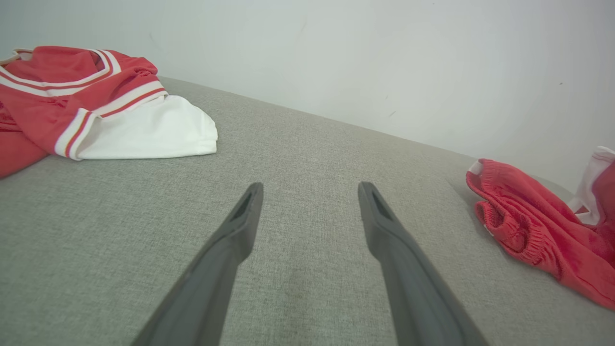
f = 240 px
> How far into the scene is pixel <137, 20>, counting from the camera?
approximately 471 millimeters
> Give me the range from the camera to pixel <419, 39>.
approximately 501 millimeters
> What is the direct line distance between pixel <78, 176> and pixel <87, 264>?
approximately 87 millimeters
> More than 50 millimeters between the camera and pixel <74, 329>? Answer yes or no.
yes
